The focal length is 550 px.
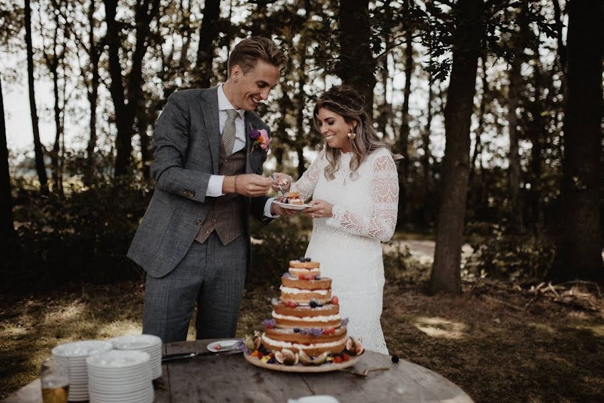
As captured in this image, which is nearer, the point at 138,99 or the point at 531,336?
the point at 531,336

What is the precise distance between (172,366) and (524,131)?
17590 millimetres

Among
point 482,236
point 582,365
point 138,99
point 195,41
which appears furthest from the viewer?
point 195,41

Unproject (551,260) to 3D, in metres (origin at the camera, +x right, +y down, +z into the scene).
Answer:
(3.99, 0.95, 8.80)

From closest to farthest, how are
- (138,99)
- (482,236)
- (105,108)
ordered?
1. (138,99)
2. (482,236)
3. (105,108)

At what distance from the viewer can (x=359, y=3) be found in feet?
23.1

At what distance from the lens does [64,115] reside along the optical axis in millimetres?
21844

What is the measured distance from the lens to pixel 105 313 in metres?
7.23

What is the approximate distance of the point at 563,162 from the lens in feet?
29.4

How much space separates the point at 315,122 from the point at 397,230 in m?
17.8

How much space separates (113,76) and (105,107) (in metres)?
10.1

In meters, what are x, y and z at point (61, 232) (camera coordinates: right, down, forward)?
(-3.73, 0.48, 8.54)

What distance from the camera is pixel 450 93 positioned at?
7.84m

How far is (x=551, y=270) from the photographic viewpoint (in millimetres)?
8812

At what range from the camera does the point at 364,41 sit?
671 centimetres

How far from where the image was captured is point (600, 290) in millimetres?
8250

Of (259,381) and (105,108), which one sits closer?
(259,381)

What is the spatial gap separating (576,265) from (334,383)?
24.7 feet

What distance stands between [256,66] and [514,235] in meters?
8.06

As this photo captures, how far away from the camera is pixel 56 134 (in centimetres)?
1891

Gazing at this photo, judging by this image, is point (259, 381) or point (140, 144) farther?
point (140, 144)

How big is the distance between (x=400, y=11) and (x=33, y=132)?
35.6 ft

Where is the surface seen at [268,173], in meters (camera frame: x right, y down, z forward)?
(-1.19, -1.00, 19.80)
